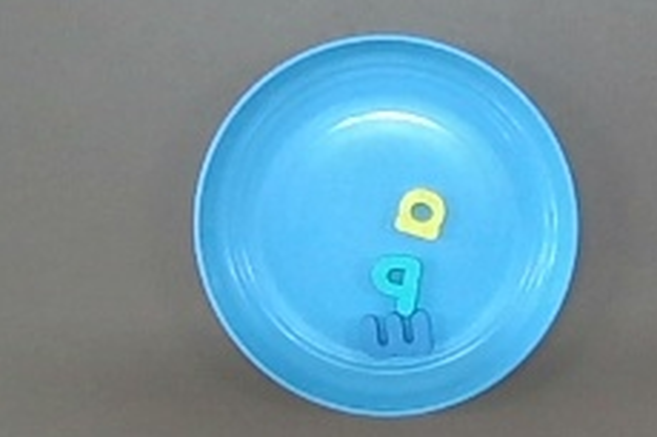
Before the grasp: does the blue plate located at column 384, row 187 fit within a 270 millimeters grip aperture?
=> Yes.
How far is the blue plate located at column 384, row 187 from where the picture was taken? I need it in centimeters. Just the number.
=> 58.2
